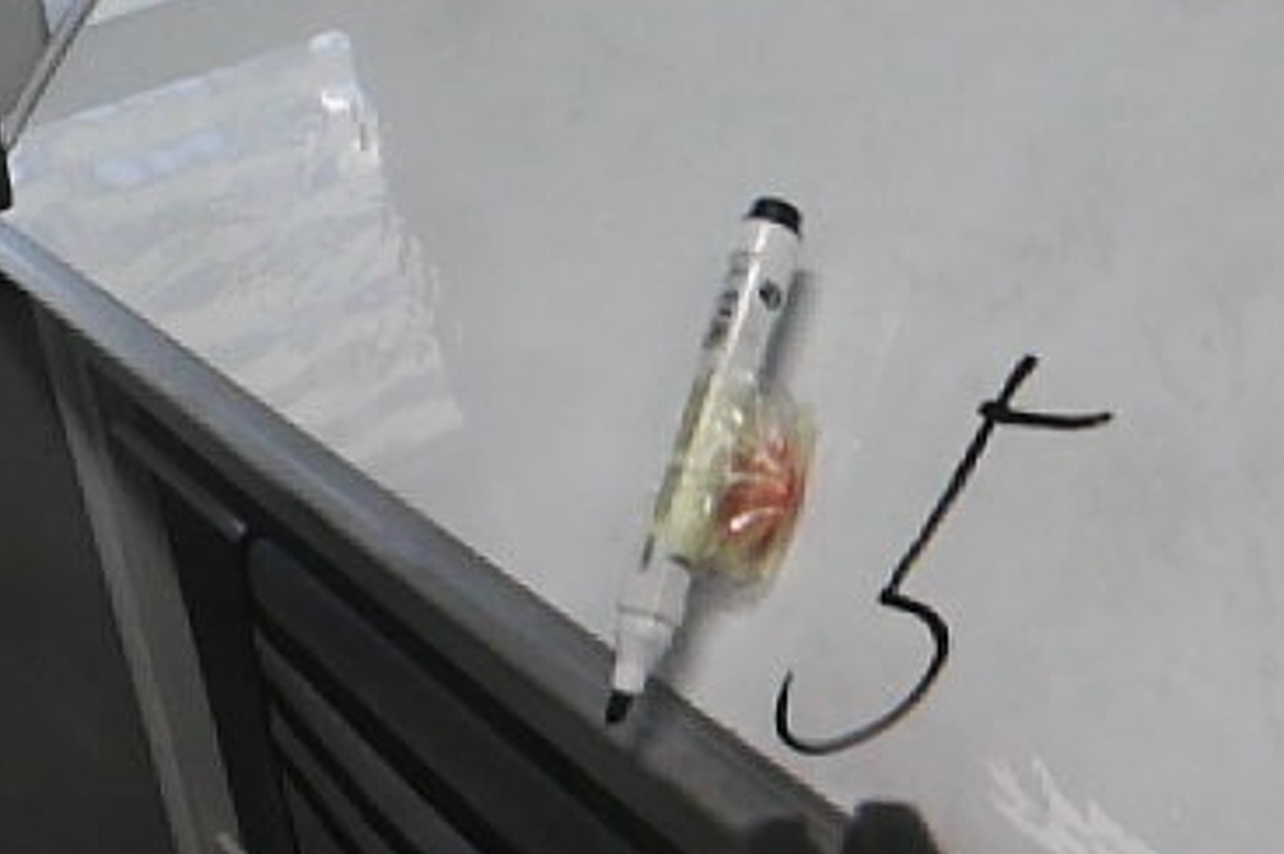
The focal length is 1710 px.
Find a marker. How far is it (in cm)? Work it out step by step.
Location: (750, 302)
Opposite edges: (612, 723), (783, 204)
Span in pixels = √((783 − 612)² + (723 − 204)²) = 546 px
Real span ≈ 12.7 cm
Distance = focal length × real span ÷ span in pixels = 1710 × 12.7 ÷ 546 = 39.8 cm
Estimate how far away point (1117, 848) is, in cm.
31.5
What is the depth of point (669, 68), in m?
0.493
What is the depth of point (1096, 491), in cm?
34.6
